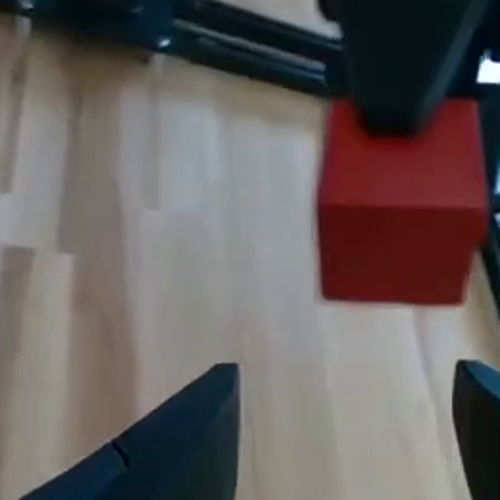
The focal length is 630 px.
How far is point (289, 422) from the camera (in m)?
0.422
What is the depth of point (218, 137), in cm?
53.3
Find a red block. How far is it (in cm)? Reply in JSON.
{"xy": [400, 189], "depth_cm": 11.6}
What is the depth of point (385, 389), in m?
0.470
